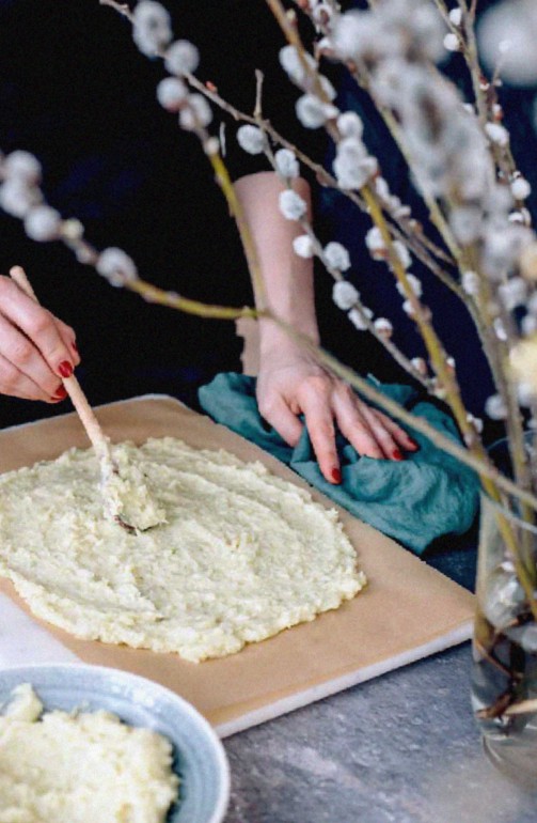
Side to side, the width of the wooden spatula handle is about 0.01 meters.
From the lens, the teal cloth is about 1.30 meters away.
